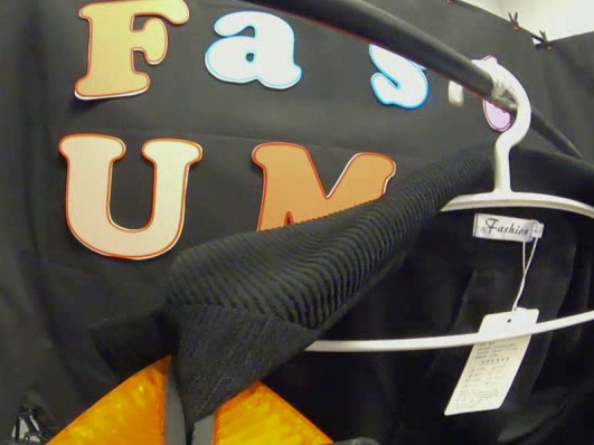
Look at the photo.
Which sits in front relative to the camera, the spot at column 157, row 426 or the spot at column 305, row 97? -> I'd say the spot at column 157, row 426.
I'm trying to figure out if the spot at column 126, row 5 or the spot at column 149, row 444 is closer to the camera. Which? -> The spot at column 149, row 444 is closer to the camera.
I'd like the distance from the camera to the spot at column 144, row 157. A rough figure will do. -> I'd estimate 0.68 m.
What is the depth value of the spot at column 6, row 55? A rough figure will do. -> Roughly 0.53 m from the viewpoint.
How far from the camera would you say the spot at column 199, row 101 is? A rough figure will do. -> Looks like 0.70 m.
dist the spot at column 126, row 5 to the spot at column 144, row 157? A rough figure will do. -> approx 0.44 m
